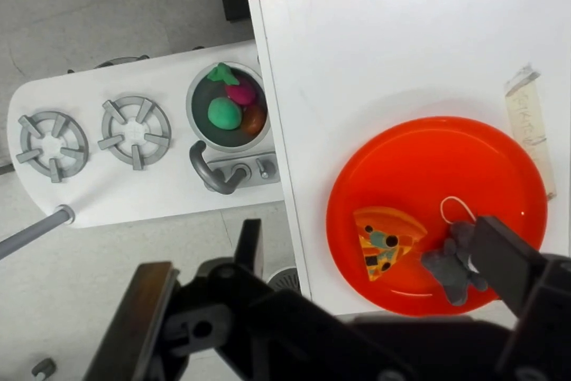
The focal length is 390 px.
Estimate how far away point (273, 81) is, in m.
0.335
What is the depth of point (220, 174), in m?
0.738
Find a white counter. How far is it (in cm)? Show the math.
Pixel: (173, 198)
Edges: (129, 62), (152, 218)
Span in the image = sqrt((152 - 129)**2 + (218 - 62)**2) = 158 px
Real span ~ 30.7 cm
Depth = focal length * real span / span in the image = 390 * 30.7 / 158 = 75.8 cm
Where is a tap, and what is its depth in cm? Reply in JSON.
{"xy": [206, 172], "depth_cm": 58.8}
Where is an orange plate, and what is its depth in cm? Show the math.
Pixel: (427, 159)
Edges: (365, 297), (503, 133)
Span in the image = sqrt((503 - 365)**2 + (297 - 133)**2) = 214 px
Real span ~ 18.3 cm
Depth = focal length * real span / span in the image = 390 * 18.3 / 214 = 33.4 cm
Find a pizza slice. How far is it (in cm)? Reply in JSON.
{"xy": [384, 241], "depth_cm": 34.1}
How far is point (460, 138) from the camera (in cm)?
32.9
